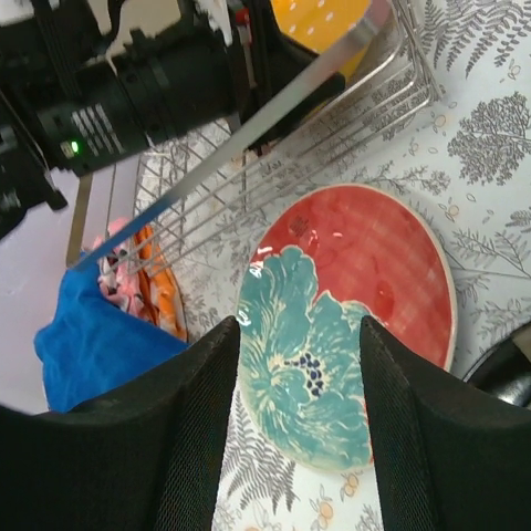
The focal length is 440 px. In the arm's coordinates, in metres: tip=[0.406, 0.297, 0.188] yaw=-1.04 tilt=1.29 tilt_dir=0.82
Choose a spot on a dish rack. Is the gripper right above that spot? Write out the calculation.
Dish rack: pixel (394, 83)
Where the gripper would land: (478, 355)
Gap right in the picture: about -0.051 m
Gap up in the picture: about 0.227 m
Picture right, in the arm's axes = (cos(yaw), sin(yaw)) = (cos(-1.04), sin(-1.04)) = (0.506, -0.862)
Picture up, in the arm's axes = (-sin(yaw), cos(yaw)) = (0.862, 0.506)
Move = gap right * picture right + gap up * picture up = -0.051 * (0.506, -0.862) + 0.227 * (0.862, 0.506) = (0.170, 0.159) m
New position = tip + move = (0.406, 0.297) + (0.170, 0.159) = (0.576, 0.456) m
Distance to move = sqrt(0.170^2 + 0.159^2) = 0.233 m
Lined up (within 0.02 m)? 0.233 >= 0.02, so no
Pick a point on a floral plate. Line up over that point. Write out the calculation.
Floral plate: pixel (347, 254)
Where the gripper would land: (478, 355)
Gap right in the picture: about -0.099 m
Gap up in the picture: about 0.087 m
Picture right, in the arm's axes = (cos(yaw), sin(yaw)) = (cos(-1.04), sin(-1.04)) = (0.506, -0.862)
Picture up, in the arm's axes = (-sin(yaw), cos(yaw)) = (0.862, 0.506)
Move = gap right * picture right + gap up * picture up = -0.099 * (0.506, -0.862) + 0.087 * (0.862, 0.506) = (0.025, 0.129) m
New position = tip + move = (0.406, 0.297) + (0.025, 0.129) = (0.431, 0.426) m
Distance to move = sqrt(0.025^2 + 0.129^2) = 0.131 m
Lined up to begin with (within 0.02 m)? 0.131 >= 0.02, so no
